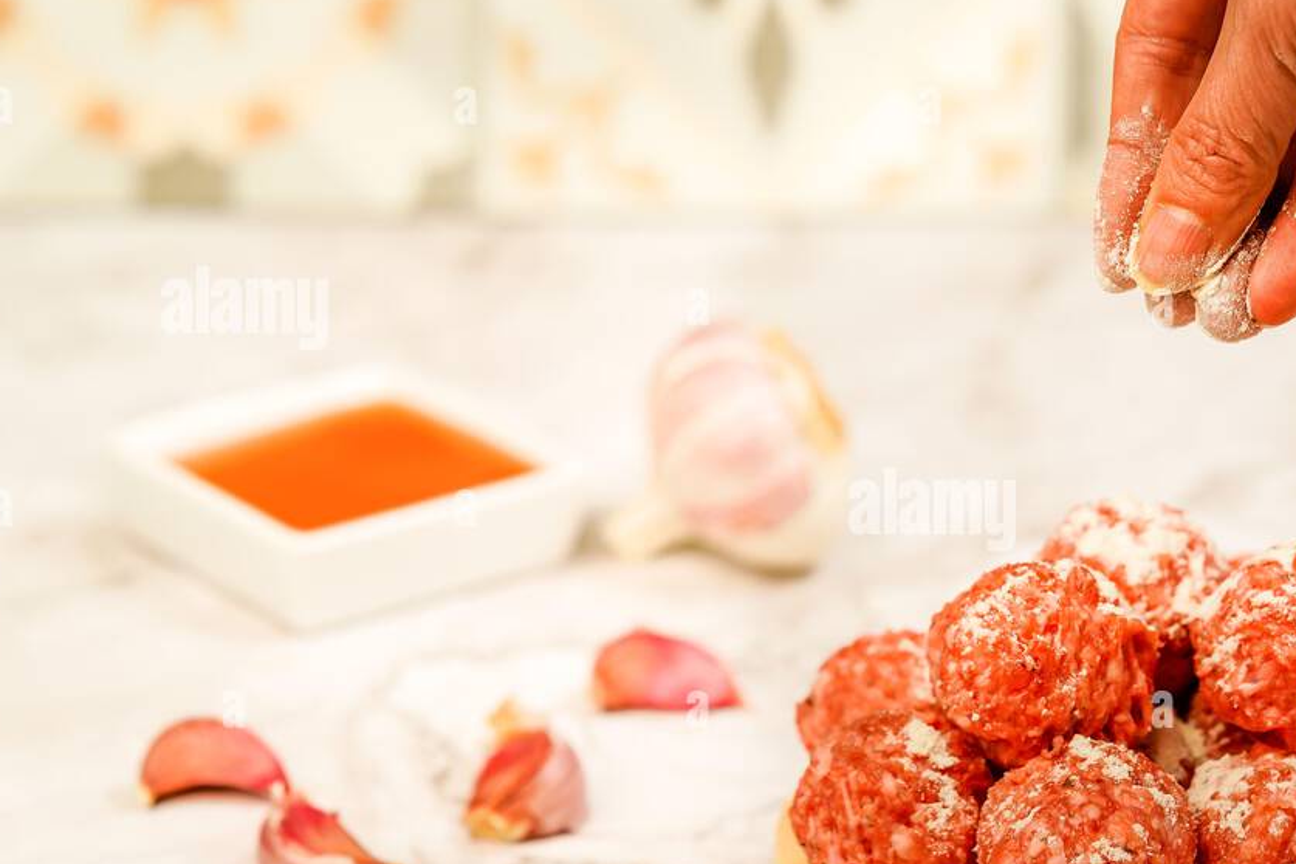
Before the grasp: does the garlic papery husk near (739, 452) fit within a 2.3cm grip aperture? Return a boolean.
false

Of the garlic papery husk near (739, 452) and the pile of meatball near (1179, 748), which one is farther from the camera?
the garlic papery husk

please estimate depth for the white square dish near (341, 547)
79.9cm

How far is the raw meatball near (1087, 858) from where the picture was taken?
61.7cm

